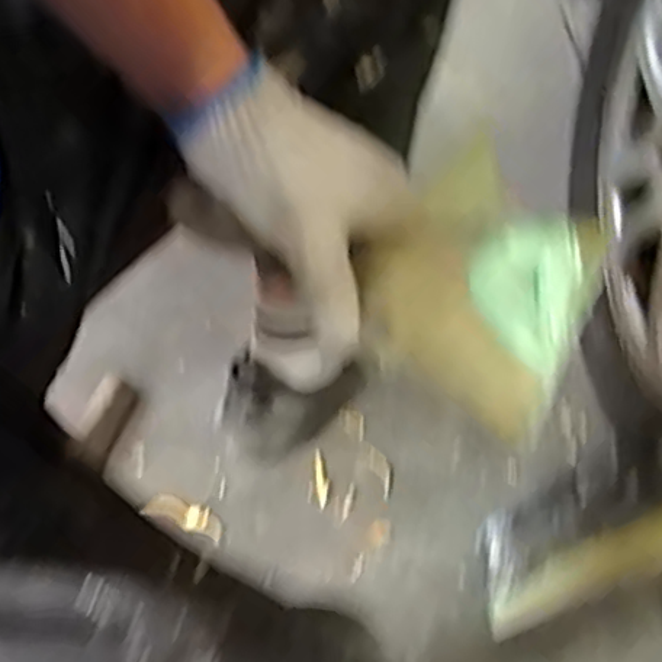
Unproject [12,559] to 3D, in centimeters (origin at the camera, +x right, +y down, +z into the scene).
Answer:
(-9.2, 6.6, 23.5)

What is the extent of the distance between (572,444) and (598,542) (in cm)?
18.5

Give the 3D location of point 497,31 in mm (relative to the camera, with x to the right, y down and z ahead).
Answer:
(242, -435, 1215)

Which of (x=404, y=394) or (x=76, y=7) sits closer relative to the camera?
(x=76, y=7)

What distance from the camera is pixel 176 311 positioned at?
33.53 inches

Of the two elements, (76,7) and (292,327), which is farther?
(292,327)

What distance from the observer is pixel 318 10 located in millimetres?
474

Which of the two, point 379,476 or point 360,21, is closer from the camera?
point 360,21

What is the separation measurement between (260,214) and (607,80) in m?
0.558

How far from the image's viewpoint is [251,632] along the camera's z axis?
22.3cm

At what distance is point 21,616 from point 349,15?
1.247 ft

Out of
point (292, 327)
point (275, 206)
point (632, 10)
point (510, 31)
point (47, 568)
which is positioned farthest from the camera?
point (510, 31)

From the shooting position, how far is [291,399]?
2.375 feet

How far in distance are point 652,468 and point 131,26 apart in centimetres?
43.9

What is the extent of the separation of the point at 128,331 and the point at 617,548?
497 millimetres

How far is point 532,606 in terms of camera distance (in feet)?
2.214

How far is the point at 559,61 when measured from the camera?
116.2cm

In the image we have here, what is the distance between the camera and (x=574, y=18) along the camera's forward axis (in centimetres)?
107.3

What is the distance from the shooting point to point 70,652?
21.5 centimetres

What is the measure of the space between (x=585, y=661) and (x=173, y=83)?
600mm

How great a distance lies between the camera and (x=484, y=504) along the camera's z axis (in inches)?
29.73

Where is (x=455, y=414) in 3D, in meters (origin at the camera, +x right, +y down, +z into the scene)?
(0.123, 0.083, 0.813)

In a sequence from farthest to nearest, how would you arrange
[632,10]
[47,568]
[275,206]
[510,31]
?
[510,31]
[632,10]
[275,206]
[47,568]
